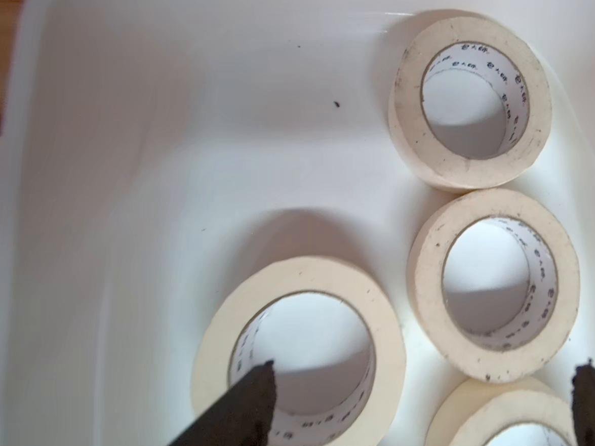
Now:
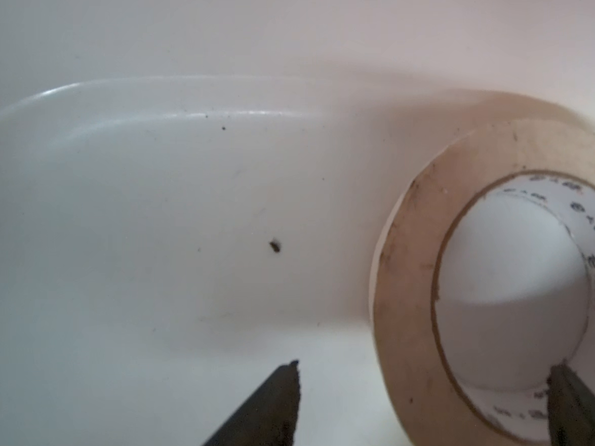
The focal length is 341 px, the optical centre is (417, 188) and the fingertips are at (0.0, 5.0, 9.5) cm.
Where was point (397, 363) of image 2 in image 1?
[408, 127]
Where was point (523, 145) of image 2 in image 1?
[456, 29]
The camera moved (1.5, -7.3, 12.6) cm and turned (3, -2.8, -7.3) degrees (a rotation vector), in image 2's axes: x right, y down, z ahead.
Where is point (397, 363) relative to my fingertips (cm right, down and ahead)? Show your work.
Same point in image 1: (408, 127)
Lens distortion: small, but non-square pixels can throw off triangulation
Estimated depth ≈ 9.9 cm
Right of the camera ≈ -0.6 cm
Down from the camera ≈ 4.7 cm
Offset = (right, down, depth) - fingertips = (-0.6, 4.7, 9.9) - (0.0, 5.0, 9.5) = (-0.6, -0.3, 0.4) cm
Would the fingertips close on that exact spot? yes
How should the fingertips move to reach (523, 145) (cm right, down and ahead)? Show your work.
Same point in image 1: (456, 29)
Lens distortion: small, but non-square pixels can throw off triangulation
Estimated depth ≈ 11.8 cm
Right of the camera = (x - centre x) * depth / focal length = (523 - 417) * 11.8 / 341 = 3.7 cm
Down from the camera = (y - centre y) * depth / focal length = (145 - 188) * 11.8 / 341 = -1.5 cm
Offset = (right, down, depth) - fingertips = (3.7, -1.5, 11.8) - (0.0, 5.0, 9.5) = (3.7, -6.5, 2.3) cm
Would the fingertips close on that exact spot? no
